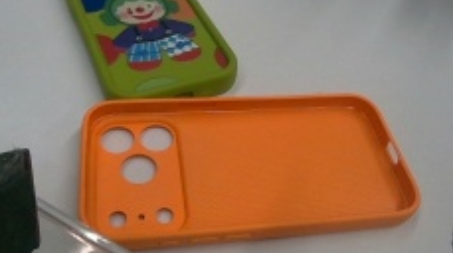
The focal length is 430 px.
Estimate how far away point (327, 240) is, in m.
0.195
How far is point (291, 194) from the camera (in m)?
0.205
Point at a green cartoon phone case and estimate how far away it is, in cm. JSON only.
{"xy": [163, 56], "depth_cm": 24.4}
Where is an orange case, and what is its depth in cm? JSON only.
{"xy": [275, 167], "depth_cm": 21.3}
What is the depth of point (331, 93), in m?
0.241
